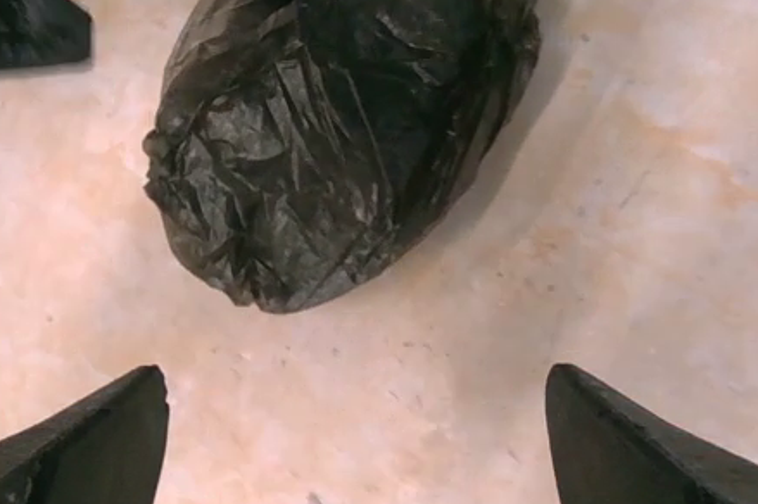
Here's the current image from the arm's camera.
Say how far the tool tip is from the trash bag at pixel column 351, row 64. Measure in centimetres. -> About 11.2 centimeters.
